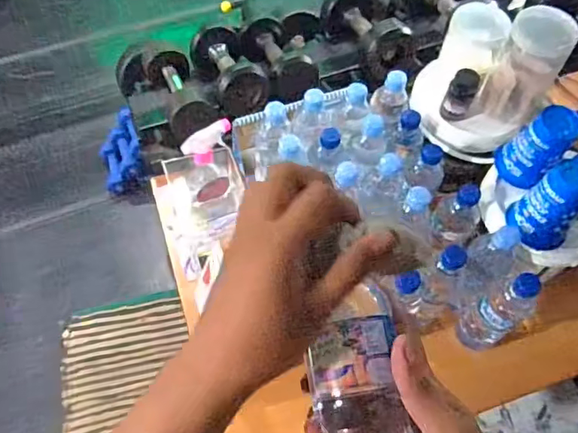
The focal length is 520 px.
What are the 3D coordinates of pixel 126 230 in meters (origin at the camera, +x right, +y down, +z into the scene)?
(-0.641, 0.055, 2.028)

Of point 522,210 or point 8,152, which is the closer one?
point 522,210

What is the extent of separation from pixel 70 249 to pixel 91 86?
2.509 feet

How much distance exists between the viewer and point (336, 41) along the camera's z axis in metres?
1.21

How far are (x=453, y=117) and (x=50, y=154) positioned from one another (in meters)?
1.91

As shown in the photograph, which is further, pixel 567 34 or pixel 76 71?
pixel 76 71

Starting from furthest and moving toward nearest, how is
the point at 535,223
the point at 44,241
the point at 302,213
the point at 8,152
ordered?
the point at 8,152 → the point at 44,241 → the point at 535,223 → the point at 302,213

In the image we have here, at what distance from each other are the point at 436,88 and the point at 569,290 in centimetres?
47.9

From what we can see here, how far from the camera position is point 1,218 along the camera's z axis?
2.10 meters

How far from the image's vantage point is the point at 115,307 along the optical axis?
69.87 inches

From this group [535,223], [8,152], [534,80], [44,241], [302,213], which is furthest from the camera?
[8,152]

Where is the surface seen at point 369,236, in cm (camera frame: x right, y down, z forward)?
(4.9, 1.2, 31.5)

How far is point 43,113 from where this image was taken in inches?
88.27

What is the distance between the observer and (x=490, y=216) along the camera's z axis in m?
0.80

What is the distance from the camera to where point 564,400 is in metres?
1.67

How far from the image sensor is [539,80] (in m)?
0.81

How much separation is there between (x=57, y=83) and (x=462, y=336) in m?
2.04

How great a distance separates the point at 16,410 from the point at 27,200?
858 millimetres

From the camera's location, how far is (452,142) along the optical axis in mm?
878

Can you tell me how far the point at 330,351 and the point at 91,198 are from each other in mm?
2099

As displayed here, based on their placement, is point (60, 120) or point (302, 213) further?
point (60, 120)

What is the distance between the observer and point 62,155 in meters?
2.27

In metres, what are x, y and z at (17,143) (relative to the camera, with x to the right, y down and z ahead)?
(-1.167, -0.312, 2.218)
